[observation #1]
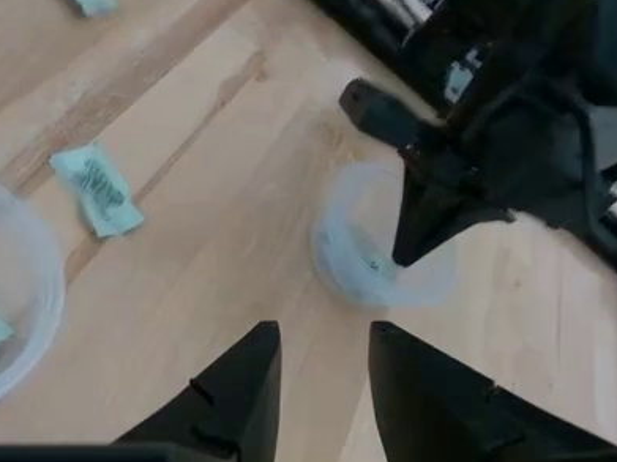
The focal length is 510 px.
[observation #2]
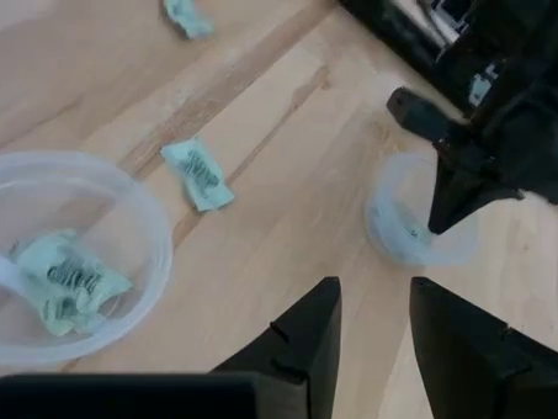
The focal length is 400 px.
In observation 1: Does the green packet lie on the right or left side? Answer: Left.
